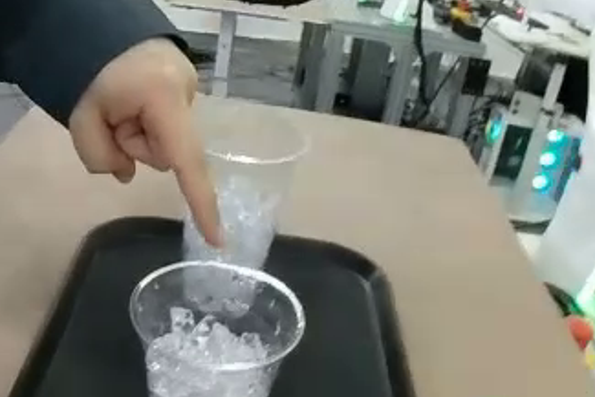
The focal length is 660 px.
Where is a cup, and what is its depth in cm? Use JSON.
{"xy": [193, 364], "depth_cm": 31.5}
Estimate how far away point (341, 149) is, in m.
0.83
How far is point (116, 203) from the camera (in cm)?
63.4
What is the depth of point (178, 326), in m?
0.37
